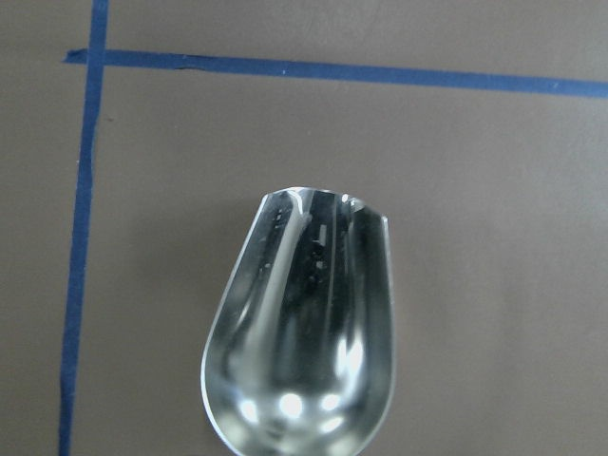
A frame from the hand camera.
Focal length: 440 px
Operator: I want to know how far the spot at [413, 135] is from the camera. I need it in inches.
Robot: about 10.7 in
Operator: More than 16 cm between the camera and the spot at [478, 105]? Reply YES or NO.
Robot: YES
